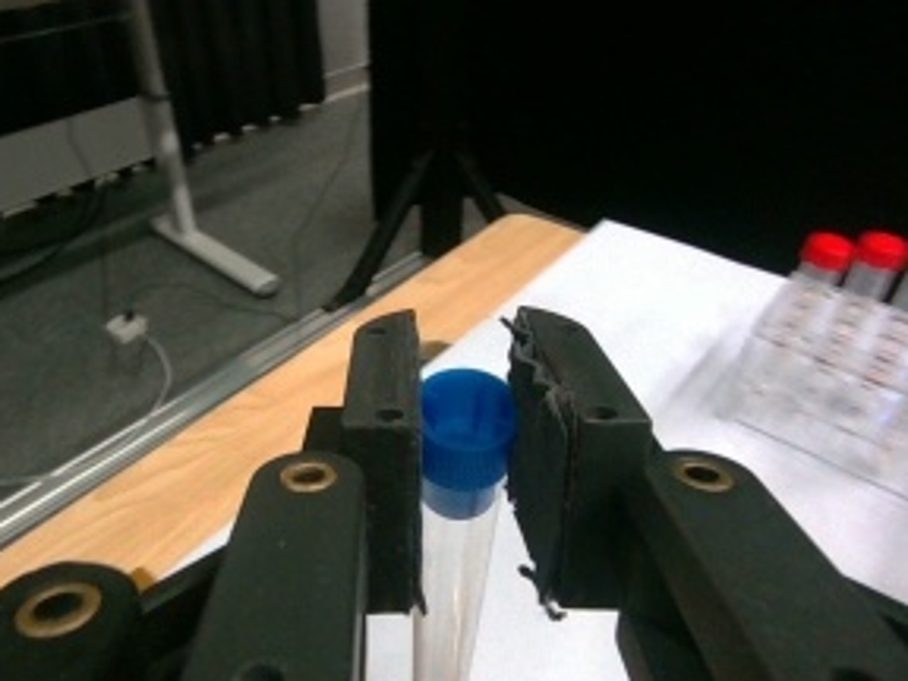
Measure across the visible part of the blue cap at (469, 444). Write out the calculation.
Physical size ≈ 2.1 cm
Opposite edges: (469, 370), (469, 515)
Size in pixels = 515 - 370 = 145 px
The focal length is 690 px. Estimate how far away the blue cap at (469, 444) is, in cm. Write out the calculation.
Depth = focal length × physical size / size in pixels = 690 × 2.1 / 145 = 10.0 cm
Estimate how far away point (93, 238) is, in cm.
188.4
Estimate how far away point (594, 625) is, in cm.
32.6
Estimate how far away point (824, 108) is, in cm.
94.0
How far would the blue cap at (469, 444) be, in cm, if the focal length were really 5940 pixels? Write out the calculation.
Depth = focal length × physical size / size in pixels = 5940 × 2.1 / 145 = 86.0 cm
